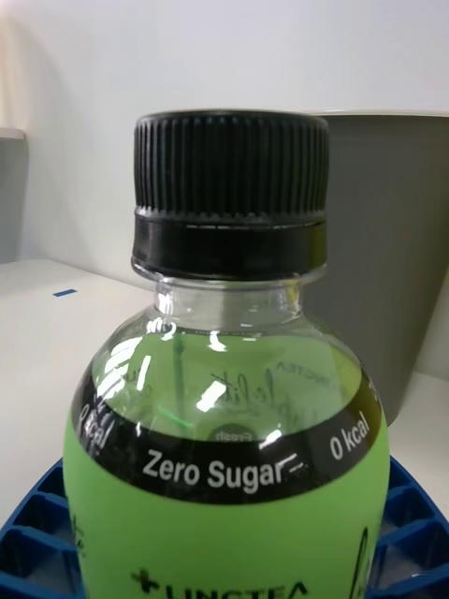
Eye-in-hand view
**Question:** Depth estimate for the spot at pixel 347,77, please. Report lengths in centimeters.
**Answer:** 34.1 cm

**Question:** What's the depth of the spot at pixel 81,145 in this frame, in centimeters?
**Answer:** 60.5 cm

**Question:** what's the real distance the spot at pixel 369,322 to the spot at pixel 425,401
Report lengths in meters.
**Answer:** 0.149 m

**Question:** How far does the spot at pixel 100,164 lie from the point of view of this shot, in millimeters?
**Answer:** 592 mm

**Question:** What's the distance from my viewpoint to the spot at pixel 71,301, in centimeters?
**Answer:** 55.6 cm

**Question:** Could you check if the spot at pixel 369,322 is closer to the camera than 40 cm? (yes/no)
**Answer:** yes

